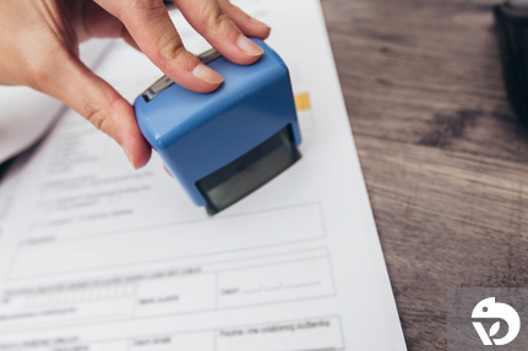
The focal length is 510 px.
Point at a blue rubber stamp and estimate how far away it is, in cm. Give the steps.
Location: (224, 129)
Edges: (158, 153), (294, 102)
Size in pixels = √((294 − 158)² + (153 − 102)²) = 145 px
Physical size ≈ 5.8 cm
Distance = focal length × physical size ÷ size in pixels = 510 × 5.8 ÷ 145 = 20.4 cm
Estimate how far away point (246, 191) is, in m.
0.235
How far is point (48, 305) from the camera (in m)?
0.228
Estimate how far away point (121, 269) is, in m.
0.228
